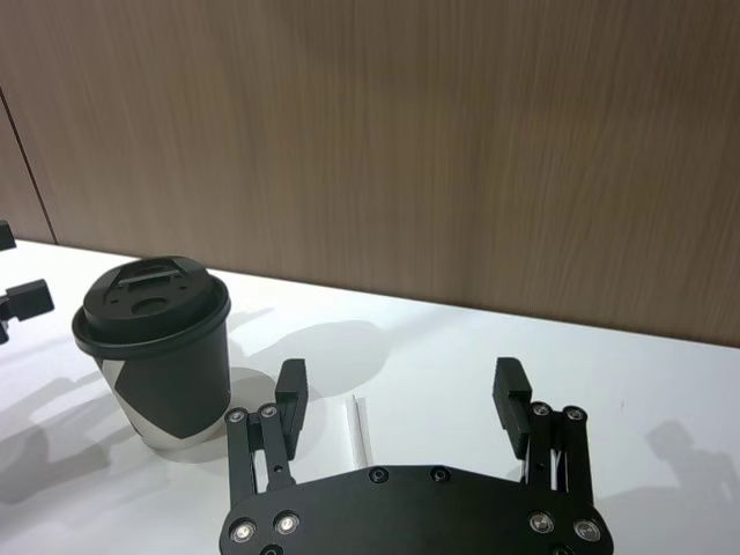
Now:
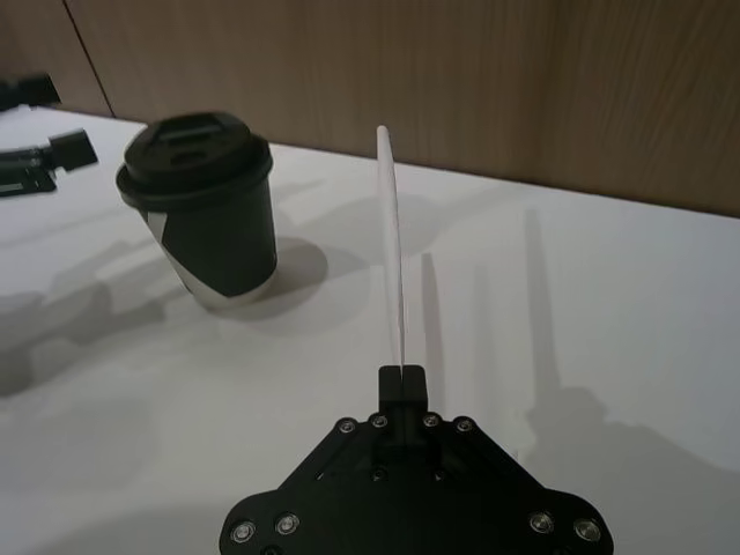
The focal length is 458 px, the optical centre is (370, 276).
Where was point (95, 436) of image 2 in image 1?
out of view
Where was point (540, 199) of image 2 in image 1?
[475, 321]
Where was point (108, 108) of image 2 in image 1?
[50, 234]
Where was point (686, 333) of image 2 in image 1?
[615, 447]
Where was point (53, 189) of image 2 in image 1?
[6, 340]
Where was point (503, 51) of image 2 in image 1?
[433, 197]
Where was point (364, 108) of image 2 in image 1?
[311, 240]
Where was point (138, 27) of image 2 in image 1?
[92, 164]
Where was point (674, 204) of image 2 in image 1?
[589, 322]
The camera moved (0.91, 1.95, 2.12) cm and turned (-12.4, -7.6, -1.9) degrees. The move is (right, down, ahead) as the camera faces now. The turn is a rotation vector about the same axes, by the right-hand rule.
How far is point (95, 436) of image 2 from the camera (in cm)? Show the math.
In image 1: out of view, so can't triangulate
Depth: about 22.9 cm
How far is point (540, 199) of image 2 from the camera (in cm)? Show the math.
In image 1: (475, 321)
Lens distortion: small
With the camera's turn undone = (475, 321) rotated by (12.4, 7.6, 1.9) degrees = (542, 226)
Parallax in y = 226 - 199 = 27 px
Pixels from centre = 226 - 276 = -50 px
Depth = (focal length * move down - pixels from centre * move ahead) / parallax = (458 * 1.95 - (-50) * 2.12) / 27 = (893.1 - (-106)) / 27 = 999.1 / 27 = 37.0 cm
